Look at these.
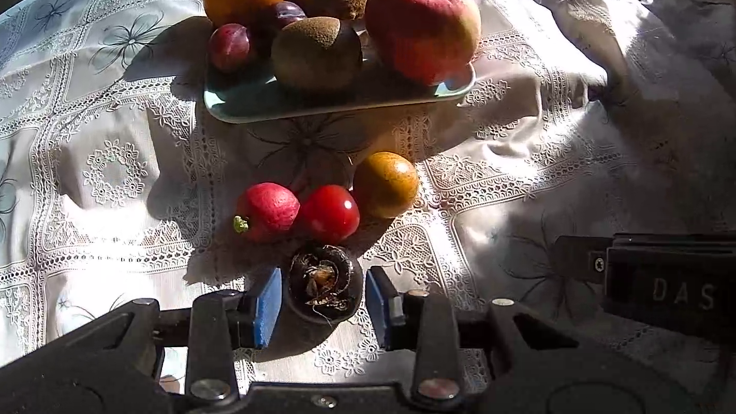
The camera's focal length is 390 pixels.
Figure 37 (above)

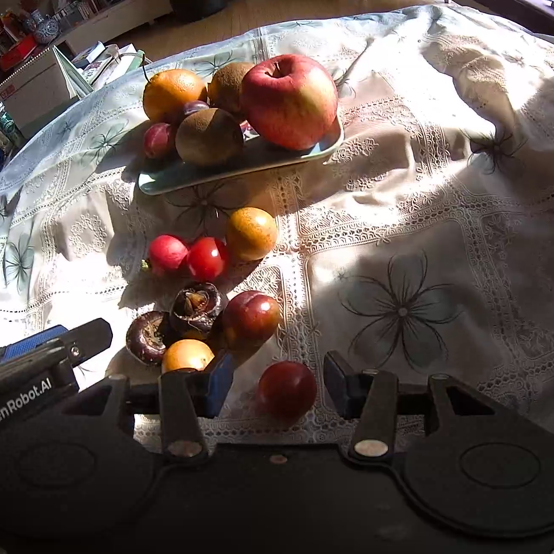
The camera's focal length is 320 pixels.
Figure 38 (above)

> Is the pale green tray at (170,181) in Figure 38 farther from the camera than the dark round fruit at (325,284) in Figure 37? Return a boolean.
True
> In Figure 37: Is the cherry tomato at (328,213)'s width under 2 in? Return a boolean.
True
